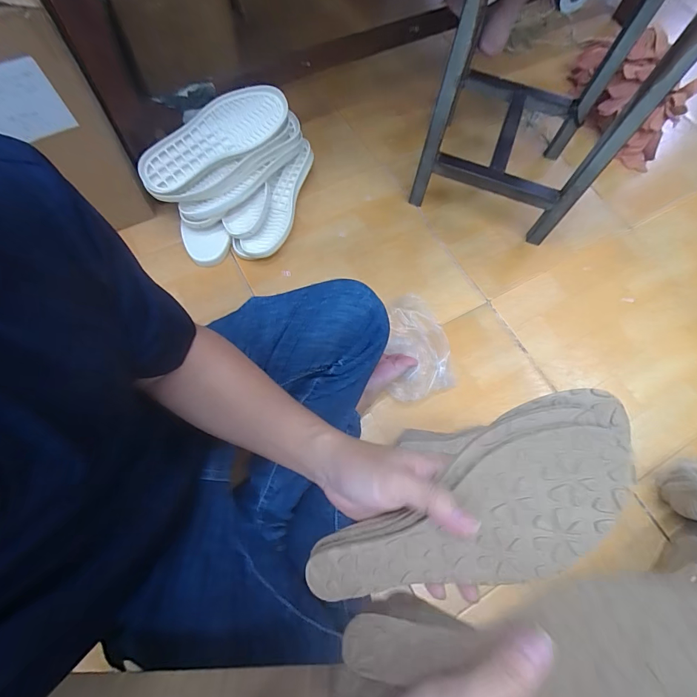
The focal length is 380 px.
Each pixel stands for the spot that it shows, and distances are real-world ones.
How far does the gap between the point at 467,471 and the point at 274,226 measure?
2.156ft

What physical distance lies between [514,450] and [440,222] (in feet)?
2.245

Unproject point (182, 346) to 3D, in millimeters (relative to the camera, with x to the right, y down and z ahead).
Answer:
(-150, -2, 347)

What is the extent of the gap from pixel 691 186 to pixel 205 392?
1217 millimetres

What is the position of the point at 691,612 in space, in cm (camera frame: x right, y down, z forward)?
(17.7, 13.6, 19.8)

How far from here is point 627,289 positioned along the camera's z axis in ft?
2.612

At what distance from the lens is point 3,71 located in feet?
1.623

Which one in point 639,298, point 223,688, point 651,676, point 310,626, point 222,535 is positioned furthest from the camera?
point 639,298

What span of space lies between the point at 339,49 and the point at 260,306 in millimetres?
617

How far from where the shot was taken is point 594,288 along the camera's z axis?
2.617 feet

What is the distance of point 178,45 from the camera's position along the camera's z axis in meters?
0.796

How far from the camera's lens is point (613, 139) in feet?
1.927

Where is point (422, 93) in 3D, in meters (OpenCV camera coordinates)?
(0.194, -0.669, 1.005)

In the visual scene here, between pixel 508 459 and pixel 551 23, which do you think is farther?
pixel 551 23

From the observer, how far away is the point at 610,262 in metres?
0.813

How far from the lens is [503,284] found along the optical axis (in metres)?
0.776

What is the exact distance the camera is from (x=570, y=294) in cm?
78.9

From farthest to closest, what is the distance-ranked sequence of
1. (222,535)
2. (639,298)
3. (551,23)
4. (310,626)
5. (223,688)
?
(551,23)
(639,298)
(222,535)
(310,626)
(223,688)

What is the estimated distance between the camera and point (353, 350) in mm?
492

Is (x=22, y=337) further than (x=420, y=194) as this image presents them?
No

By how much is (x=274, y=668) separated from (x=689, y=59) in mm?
807

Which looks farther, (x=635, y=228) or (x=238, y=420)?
(x=635, y=228)

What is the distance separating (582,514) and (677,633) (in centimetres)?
6.4
